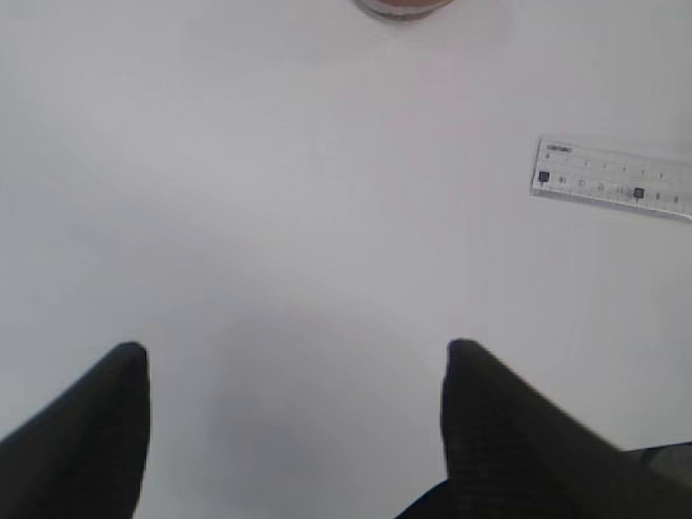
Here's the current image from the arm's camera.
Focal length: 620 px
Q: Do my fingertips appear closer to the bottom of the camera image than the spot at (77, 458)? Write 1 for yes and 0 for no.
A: 0
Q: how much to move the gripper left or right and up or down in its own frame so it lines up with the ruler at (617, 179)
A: 16.6 centimeters right, then 2.3 centimeters down
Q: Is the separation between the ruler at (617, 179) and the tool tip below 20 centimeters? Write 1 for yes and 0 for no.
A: 0
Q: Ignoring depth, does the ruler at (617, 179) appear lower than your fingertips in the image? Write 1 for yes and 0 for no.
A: 0
